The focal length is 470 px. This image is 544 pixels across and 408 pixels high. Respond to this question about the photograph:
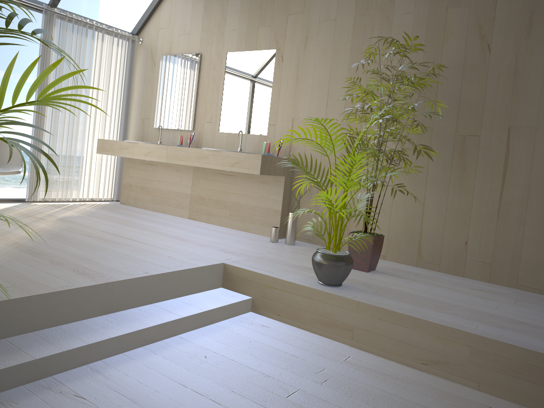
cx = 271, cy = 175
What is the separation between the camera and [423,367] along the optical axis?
2.42 meters

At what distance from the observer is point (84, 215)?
183 inches

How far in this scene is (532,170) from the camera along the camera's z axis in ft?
11.0

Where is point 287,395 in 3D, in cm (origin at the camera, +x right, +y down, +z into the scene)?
(6, 94, 202)

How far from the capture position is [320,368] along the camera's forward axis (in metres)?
2.32

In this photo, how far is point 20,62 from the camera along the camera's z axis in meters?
13.9

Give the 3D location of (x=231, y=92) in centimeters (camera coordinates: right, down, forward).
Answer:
(-43, -89, 503)

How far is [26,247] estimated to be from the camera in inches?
120

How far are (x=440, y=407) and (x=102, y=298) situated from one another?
5.61 ft

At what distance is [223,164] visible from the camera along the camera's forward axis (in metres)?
4.35

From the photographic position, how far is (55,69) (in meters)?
5.07

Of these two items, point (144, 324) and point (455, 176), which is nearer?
point (144, 324)

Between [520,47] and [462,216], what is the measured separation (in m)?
1.31

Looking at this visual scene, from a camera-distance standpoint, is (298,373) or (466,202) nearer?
(298,373)

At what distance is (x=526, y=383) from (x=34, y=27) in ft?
50.8

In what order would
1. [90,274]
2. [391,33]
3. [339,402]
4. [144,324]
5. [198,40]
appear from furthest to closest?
[198,40], [391,33], [90,274], [144,324], [339,402]

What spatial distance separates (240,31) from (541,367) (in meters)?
4.04

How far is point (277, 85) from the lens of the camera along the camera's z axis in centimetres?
468

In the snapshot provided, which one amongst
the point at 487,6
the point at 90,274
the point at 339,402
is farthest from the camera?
the point at 487,6

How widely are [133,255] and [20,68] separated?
13.2 metres

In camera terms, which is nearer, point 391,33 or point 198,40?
point 391,33

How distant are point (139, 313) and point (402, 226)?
7.44ft

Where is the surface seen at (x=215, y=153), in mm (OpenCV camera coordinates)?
(-525, -211, 4409)
